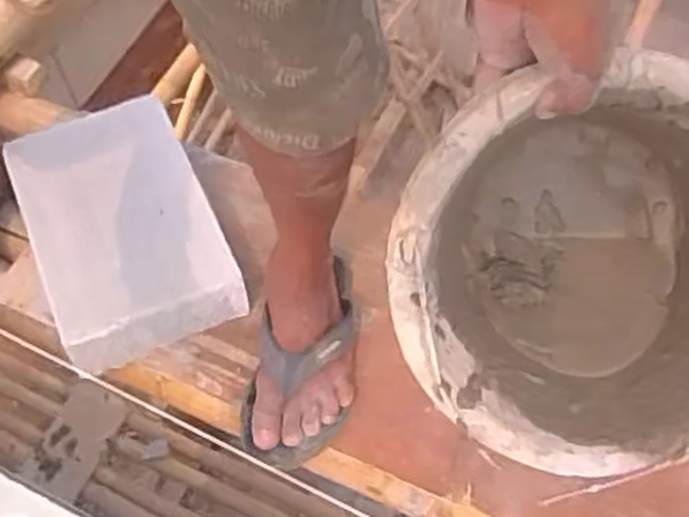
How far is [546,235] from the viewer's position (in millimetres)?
659

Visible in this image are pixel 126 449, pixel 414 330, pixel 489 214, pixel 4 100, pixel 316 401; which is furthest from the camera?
pixel 126 449

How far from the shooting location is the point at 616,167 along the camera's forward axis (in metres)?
0.660

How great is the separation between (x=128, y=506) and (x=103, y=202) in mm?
1710

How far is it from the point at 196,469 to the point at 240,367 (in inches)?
65.49

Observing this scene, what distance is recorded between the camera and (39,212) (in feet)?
2.996

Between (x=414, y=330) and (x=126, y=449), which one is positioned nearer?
(x=414, y=330)

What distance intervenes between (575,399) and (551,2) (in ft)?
0.890

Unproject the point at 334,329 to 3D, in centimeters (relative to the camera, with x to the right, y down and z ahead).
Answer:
(-1.1, 7.3, 86.7)

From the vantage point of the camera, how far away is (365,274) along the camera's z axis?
0.946m

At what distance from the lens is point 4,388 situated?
2624 millimetres

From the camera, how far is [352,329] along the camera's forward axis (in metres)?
0.901

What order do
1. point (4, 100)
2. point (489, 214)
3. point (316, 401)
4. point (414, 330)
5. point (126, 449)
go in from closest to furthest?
point (414, 330), point (489, 214), point (316, 401), point (4, 100), point (126, 449)

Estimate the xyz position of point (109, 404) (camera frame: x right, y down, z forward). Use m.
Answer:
(-0.713, 0.442, 2.518)

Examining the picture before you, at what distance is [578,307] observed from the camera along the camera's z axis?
70.5 cm

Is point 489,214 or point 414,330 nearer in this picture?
point 414,330

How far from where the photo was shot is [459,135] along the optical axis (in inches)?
19.66

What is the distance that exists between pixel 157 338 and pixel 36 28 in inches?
19.97

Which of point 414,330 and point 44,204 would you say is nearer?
point 414,330

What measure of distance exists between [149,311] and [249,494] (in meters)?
1.703

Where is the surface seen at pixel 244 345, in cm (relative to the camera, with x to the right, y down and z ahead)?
(-11.0, 9.5, 91.9)

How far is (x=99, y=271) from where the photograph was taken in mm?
881

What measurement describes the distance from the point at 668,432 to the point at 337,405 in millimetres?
378
